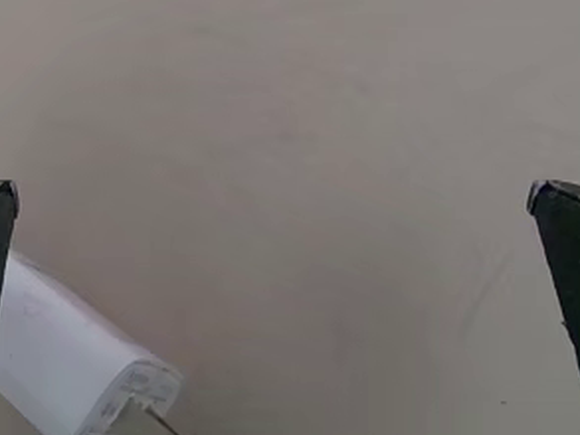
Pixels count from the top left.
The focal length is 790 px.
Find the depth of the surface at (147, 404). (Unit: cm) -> about 16.0 cm
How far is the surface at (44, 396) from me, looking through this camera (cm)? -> about 15.0 cm
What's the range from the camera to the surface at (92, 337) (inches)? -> about 6.0 in
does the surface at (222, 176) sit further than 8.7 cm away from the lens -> yes
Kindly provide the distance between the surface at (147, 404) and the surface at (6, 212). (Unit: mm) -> about 73 mm
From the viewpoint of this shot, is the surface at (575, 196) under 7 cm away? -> no
